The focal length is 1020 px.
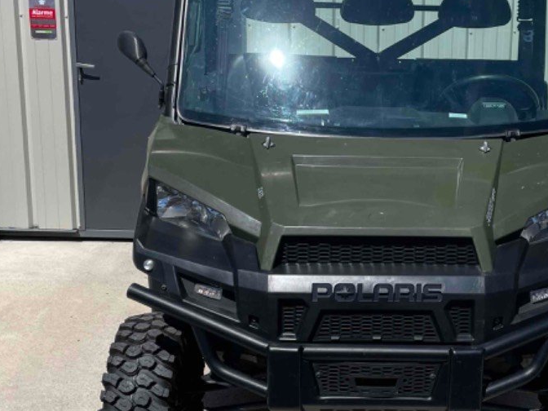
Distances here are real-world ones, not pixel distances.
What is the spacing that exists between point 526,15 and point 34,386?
2.91 meters

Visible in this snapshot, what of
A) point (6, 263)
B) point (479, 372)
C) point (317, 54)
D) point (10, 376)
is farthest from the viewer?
point (6, 263)

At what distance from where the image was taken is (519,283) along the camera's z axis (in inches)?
127

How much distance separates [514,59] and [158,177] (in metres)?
1.46

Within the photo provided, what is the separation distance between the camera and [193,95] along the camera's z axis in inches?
156

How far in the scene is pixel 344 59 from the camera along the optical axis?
391cm

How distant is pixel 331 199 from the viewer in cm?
334

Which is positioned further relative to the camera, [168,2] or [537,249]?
[168,2]

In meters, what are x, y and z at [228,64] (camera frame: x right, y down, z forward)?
(-0.17, -0.54, 3.96)

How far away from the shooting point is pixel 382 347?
10.4 feet

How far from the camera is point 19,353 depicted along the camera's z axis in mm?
5512

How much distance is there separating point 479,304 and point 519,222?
325 mm

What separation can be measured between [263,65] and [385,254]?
1.04 metres

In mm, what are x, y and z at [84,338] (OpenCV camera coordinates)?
(-1035, 732, 5752)

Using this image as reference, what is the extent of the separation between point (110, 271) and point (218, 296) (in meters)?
3.65

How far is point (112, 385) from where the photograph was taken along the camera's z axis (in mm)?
3551

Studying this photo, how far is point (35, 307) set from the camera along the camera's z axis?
625 centimetres

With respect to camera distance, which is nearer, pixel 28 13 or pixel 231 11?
pixel 231 11

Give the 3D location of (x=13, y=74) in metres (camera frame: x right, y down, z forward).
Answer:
(-1.80, -0.91, 7.41)

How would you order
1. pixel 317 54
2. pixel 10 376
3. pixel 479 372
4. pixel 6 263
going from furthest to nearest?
pixel 6 263
pixel 10 376
pixel 317 54
pixel 479 372

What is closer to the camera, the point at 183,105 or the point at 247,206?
the point at 247,206

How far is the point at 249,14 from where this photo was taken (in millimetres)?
3961

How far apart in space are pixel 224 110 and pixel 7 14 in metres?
3.95
